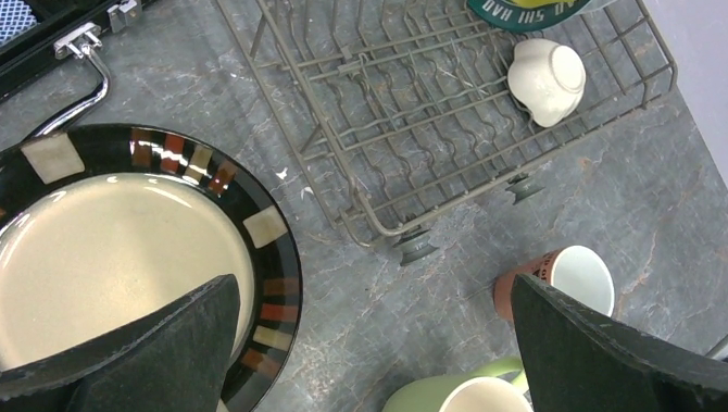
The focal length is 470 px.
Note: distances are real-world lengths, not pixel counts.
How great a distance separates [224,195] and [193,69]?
0.114 m

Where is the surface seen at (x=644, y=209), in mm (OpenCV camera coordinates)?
(342, 4, 555)

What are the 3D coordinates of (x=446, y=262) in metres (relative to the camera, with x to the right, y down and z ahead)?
(0.075, 0.052, 0.425)

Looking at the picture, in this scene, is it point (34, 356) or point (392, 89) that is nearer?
point (34, 356)

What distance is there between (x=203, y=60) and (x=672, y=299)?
561 mm

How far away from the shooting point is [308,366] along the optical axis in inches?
13.83

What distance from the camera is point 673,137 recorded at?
2.032 feet

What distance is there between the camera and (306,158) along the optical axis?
1.303 feet

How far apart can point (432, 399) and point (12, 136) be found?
1.069 ft

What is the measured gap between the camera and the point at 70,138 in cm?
31.1

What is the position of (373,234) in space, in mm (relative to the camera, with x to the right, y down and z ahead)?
(8, 24, 402)

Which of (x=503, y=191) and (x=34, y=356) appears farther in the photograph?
(x=503, y=191)

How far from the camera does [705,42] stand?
0.655 metres

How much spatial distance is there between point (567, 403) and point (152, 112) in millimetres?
350

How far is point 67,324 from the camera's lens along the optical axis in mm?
293

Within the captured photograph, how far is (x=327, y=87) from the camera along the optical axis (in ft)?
1.403

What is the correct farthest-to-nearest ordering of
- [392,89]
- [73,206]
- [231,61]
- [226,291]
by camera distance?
[392,89] → [231,61] → [73,206] → [226,291]

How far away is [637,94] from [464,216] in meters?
0.354

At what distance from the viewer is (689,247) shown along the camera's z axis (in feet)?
1.868

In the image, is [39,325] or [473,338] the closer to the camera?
[39,325]

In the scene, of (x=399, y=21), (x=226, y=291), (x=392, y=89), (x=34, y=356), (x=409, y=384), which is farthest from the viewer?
(x=399, y=21)

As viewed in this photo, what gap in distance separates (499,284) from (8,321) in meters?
0.368

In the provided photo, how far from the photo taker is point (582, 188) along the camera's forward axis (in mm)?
522
